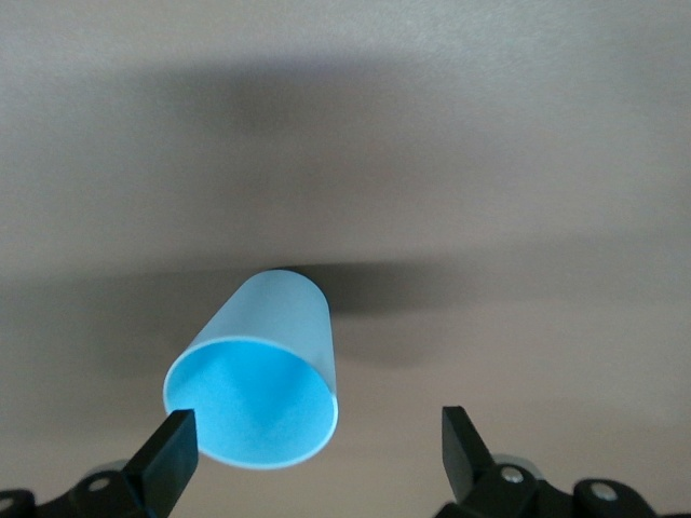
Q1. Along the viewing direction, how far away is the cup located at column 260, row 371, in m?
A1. 0.250 m

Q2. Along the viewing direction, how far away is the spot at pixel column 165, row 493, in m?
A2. 0.124 m

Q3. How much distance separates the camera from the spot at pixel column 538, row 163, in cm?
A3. 21.2 cm

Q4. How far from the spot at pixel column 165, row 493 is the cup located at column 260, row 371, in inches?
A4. 5.0 in

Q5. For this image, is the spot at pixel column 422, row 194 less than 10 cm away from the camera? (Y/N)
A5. N

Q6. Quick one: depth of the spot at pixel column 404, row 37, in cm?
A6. 19.1 cm

